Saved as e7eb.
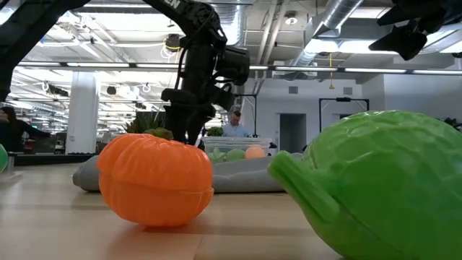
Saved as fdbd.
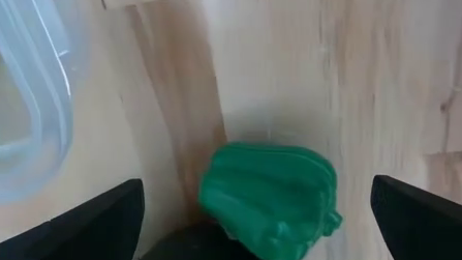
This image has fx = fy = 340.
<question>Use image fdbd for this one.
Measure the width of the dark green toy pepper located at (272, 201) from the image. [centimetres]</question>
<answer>Roughly 5.7 cm</answer>
